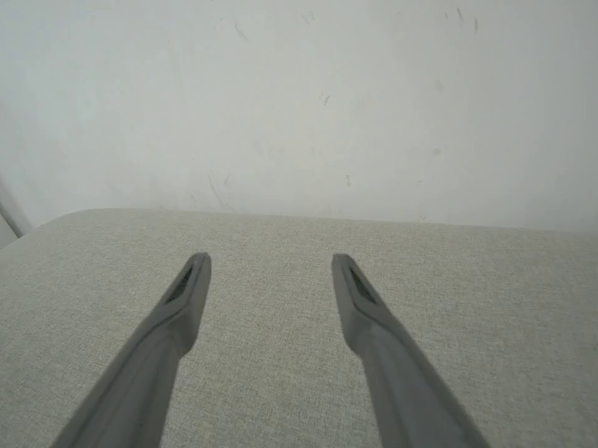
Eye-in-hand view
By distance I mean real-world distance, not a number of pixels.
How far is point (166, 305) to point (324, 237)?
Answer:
~0.283 meters.
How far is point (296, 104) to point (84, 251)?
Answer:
~0.353 meters.
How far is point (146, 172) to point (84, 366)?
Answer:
~0.480 meters.
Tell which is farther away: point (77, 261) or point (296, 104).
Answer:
Point (296, 104).
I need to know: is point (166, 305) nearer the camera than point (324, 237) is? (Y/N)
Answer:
Y.
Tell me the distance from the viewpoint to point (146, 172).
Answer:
~0.614 meters.
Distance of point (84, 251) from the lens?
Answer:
~0.370 meters.
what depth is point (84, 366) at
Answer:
~0.215 meters.
